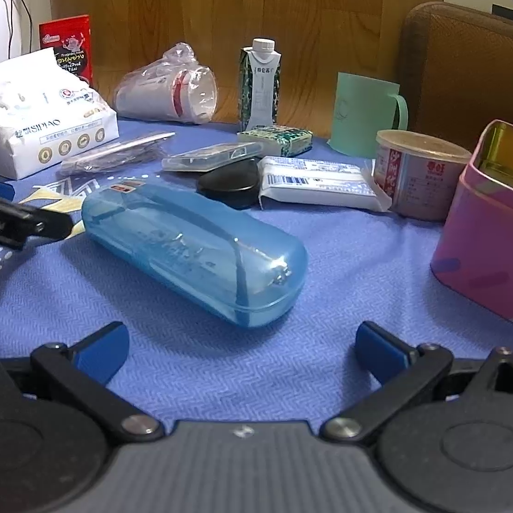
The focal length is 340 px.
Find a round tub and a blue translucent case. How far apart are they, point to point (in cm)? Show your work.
Round tub: pixel (418, 169), depth ≈ 21.8 cm
Blue translucent case: pixel (196, 244), depth ≈ 14.7 cm
Gap in the image plane ≈ 15.8 cm
Depth gap = 21.8 - 14.7 = 7.1 cm
Total distance = √(gap in the image plane² + depth gap²) = √(15.8² + 7.1²) = 17.3 cm
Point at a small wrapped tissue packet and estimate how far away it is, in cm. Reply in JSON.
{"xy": [316, 181], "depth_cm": 24.8}
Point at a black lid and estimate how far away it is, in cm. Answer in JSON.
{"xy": [228, 181], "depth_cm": 24.9}
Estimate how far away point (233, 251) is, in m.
0.140
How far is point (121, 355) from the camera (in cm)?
12.6
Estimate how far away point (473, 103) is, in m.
0.344
